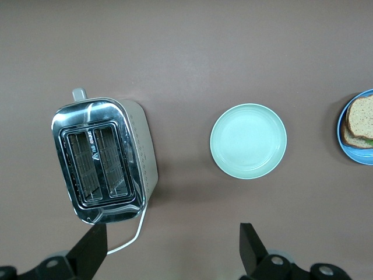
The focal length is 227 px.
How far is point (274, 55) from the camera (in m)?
0.569
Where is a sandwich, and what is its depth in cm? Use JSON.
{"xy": [360, 121], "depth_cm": 56.1}
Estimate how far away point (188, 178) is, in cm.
62.5
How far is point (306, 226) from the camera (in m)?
0.642
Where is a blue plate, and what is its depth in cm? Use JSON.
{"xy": [356, 156], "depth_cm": 59.6}
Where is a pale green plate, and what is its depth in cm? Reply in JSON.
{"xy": [248, 140], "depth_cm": 60.0}
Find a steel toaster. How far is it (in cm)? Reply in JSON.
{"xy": [105, 160], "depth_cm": 44.2}
